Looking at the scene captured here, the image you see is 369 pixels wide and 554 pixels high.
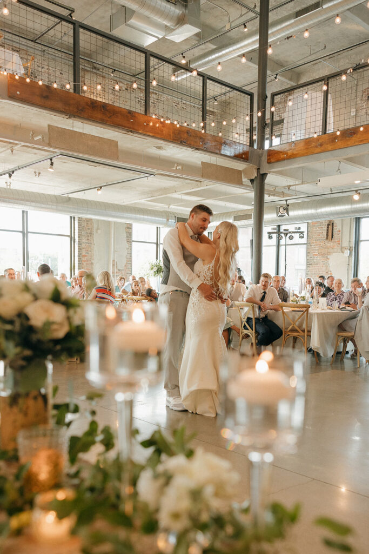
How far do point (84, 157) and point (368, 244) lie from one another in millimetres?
9350

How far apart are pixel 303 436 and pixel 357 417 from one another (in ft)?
2.50

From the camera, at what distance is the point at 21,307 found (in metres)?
1.08

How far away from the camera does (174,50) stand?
32.6 ft

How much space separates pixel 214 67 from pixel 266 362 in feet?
36.2

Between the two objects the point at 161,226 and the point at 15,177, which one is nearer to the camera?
the point at 15,177

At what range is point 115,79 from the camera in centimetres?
1077

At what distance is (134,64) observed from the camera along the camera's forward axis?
34.0 feet

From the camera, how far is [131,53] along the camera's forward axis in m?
10.1

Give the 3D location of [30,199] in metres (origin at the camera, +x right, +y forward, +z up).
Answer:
(-3.57, 10.64, 1.78)

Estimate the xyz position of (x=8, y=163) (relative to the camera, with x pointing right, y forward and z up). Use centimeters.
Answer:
(-371, 970, 240)

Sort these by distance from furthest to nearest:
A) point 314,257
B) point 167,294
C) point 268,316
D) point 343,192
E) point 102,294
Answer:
point 314,257, point 343,192, point 268,316, point 102,294, point 167,294

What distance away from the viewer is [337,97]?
10922 millimetres

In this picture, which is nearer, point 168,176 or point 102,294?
point 102,294

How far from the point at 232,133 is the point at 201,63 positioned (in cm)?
297

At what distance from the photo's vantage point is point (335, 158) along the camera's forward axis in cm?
762

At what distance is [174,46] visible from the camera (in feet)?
32.1

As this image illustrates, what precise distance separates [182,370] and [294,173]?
722cm

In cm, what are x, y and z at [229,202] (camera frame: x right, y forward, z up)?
(133, 1361, 222)

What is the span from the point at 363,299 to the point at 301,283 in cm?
627

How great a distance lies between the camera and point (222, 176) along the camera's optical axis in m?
8.86

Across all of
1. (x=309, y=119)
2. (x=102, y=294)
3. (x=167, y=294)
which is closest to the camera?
(x=167, y=294)

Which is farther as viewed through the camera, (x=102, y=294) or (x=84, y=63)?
(x=84, y=63)
